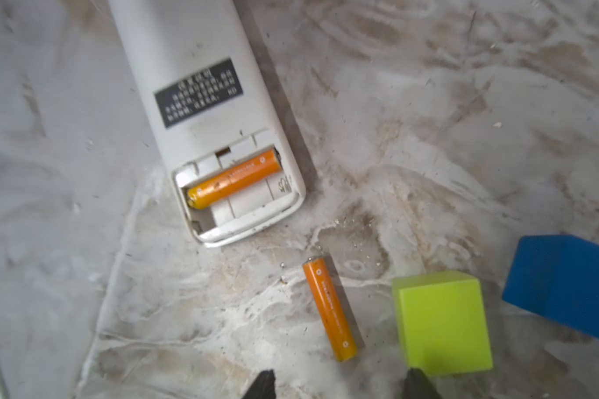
> Is the list [the green cube at [442, 326], the blue cube at [576, 282]] already sorted by image x from largest to smallest, with x growing rightward?
no
> If every pixel's x is replaced by image width minus x, does the green cube at [442, 326] then sit to the right or left of the orange battery at [317, 273]?
left
> Would the blue cube at [576, 282] be on the left or right hand side of a person looking over the camera's shoulder?
right
